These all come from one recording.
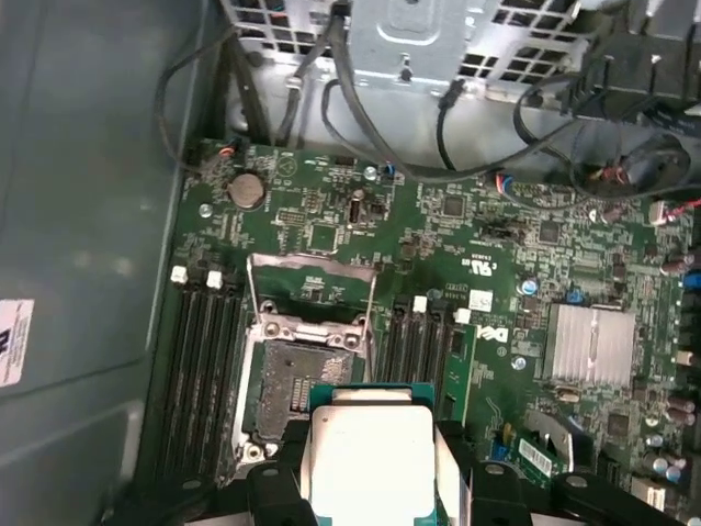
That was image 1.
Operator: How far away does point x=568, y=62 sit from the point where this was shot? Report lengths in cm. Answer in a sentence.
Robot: The depth is 24.1 cm.
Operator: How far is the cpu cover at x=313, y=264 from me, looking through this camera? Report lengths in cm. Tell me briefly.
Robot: 20.2 cm.
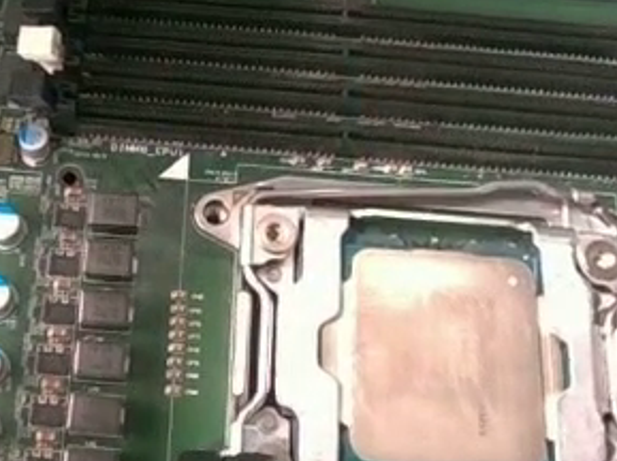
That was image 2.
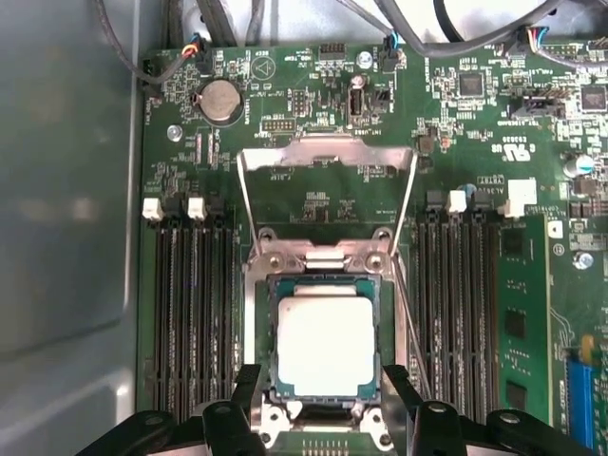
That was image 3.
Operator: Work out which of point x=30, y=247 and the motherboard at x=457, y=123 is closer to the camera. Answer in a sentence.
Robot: Point x=30, y=247 is nearer the lens.
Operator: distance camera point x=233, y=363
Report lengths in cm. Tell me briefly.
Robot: 17.8 cm.
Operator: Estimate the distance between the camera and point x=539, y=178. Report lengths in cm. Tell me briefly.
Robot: Close to 17.9 cm.
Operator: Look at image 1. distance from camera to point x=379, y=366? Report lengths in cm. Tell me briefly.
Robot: Close to 25.2 cm.
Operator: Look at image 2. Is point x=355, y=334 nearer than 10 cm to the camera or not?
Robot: Nope
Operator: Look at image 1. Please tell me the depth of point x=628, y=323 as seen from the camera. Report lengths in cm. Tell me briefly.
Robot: Around 24.5 cm.
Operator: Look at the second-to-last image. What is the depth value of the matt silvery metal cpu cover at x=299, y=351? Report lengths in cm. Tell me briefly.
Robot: 17.3 cm or so.
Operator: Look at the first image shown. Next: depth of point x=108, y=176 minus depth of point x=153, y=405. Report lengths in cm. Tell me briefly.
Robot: Something like -6.0 cm.
